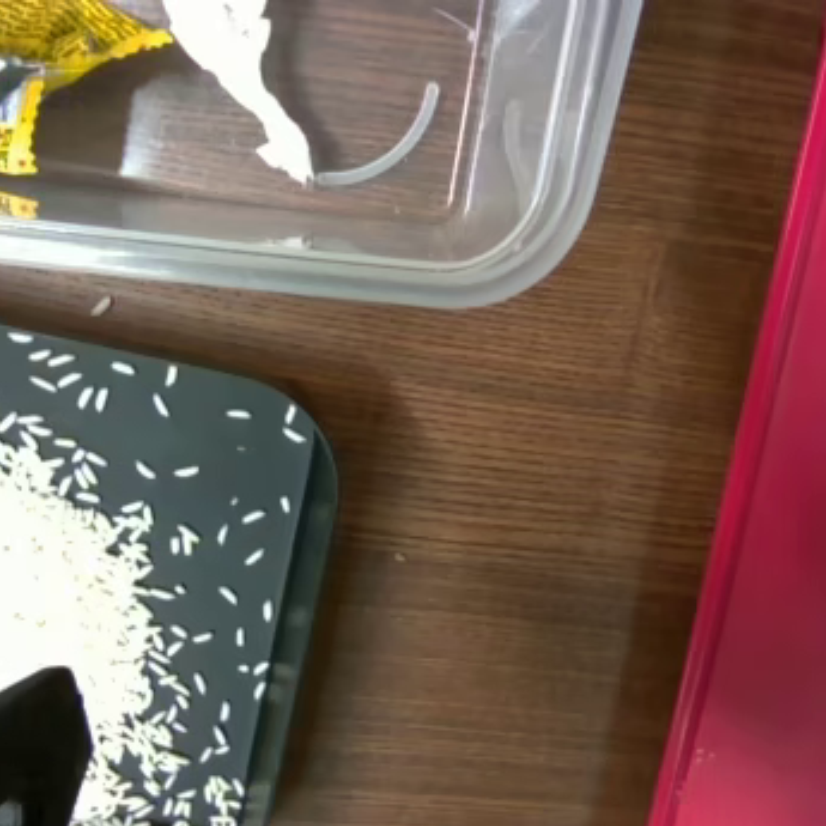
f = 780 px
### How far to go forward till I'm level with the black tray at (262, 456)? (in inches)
4.7 inches from the fingertips.

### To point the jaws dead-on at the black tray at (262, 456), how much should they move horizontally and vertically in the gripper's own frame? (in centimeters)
It's 5.6 centimeters to the left and 2.7 centimeters down in the gripper's frame.

